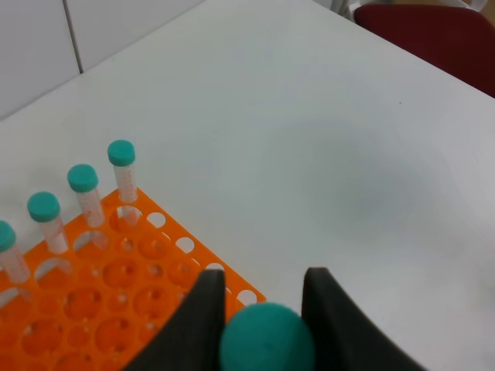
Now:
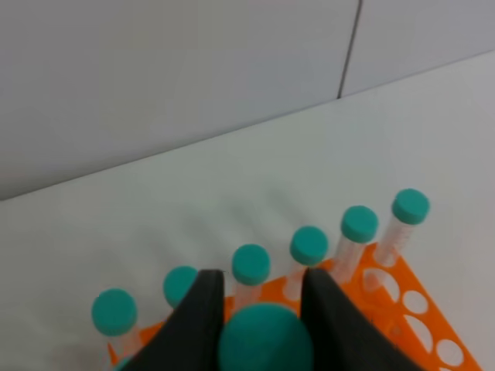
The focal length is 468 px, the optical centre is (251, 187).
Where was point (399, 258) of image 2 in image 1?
[138, 192]
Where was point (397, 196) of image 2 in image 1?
[108, 149]
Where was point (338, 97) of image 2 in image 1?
[81, 72]
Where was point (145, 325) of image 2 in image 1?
out of view
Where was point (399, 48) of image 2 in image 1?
[117, 18]
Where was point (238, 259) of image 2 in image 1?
out of view
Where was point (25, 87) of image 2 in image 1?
out of view
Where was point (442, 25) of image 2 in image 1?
out of view
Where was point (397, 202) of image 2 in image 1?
[109, 153]
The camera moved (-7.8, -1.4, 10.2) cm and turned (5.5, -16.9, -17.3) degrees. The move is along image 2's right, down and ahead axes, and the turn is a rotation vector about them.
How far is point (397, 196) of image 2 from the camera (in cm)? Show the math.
In image 1: (108, 149)
Lens distortion: small
With the camera's turn undone = (108, 149) rotated by (-5.5, 16.9, 17.3) degrees = (259, 176)
Parallax in x = 259 - 397 = -138 px
Pixels from centre = 259 - 251 = 8 px
Depth = (focal length * move right - pixels from centre * move ahead) / parallax = (468 * (-7.8) - 8 * 10.2) / (-138) = (-3650.4 - 81.6) / (-138) = -3732 / (-138) = 27.0 cm
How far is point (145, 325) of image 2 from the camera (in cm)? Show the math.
In image 1: out of view, so can't triangulate
Depth by eye ≈ 32.8 cm
